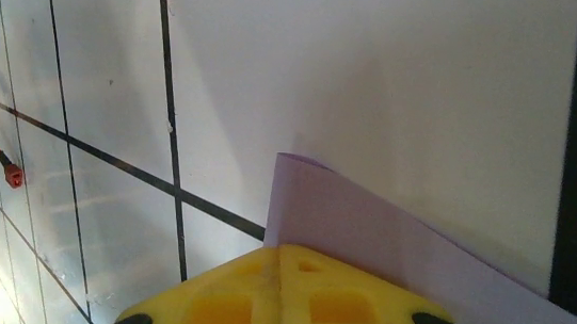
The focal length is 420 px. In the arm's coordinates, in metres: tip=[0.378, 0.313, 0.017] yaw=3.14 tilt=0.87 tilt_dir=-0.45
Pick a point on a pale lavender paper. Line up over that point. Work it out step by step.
Pale lavender paper: at (320, 211)
Spot straight below the gripper: (291, 263)
Offset right in the image ≈ 0.009 m
Offset up in the image ≈ 0.014 m
Image right, in the arm's axes = (cos(yaw), sin(yaw)) = (cos(3.14), sin(3.14)) = (-1.000, 0.002)
Image up, in the arm's axes = (-sin(yaw), cos(yaw)) = (-0.002, -1.000)
Move = offset right × image right + offset up × image up = 0.009 × (-1.000, 0.002) + 0.014 × (-0.002, -1.000) = (-0.009, -0.014) m
New position = tip + move = (0.378, 0.313) + (-0.009, -0.014) = (0.369, 0.299) m
Length of the move = √((-0.009)² + (-0.014)²) = 0.017 m
Lined up before moving (within 0.02 m)? 0.017 < 0.02, so yes
